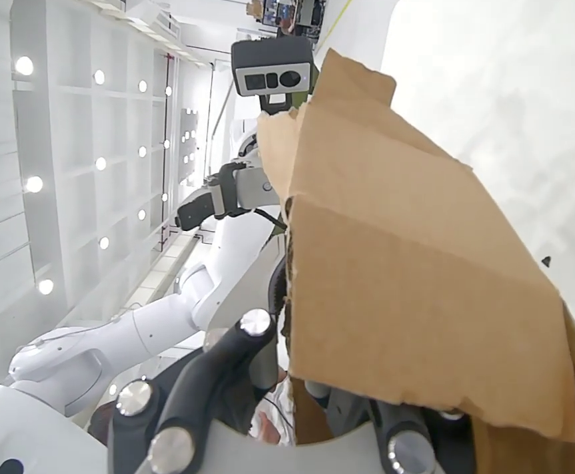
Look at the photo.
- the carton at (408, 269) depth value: 0.07 meters
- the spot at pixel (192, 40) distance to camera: 6.09 meters
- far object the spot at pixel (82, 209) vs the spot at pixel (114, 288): The spot at pixel (114, 288)
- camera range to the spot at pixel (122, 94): 5.35 meters
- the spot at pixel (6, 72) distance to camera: 3.57 meters
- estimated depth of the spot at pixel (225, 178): 0.27 meters
